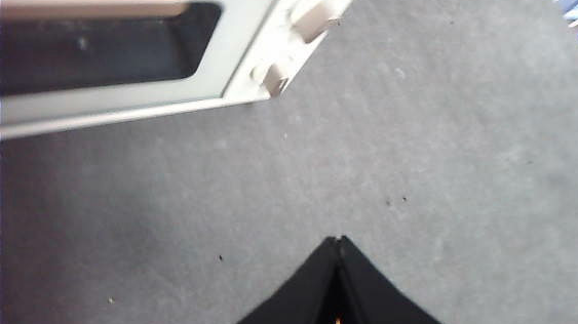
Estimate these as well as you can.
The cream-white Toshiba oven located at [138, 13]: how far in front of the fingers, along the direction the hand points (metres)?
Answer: 0.13 metres
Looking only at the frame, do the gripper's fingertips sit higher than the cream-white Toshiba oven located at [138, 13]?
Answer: No
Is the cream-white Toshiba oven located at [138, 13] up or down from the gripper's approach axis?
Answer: Up
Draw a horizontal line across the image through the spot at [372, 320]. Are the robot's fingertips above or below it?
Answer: Above
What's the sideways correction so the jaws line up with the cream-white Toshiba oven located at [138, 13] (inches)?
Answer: Left by 4 inches
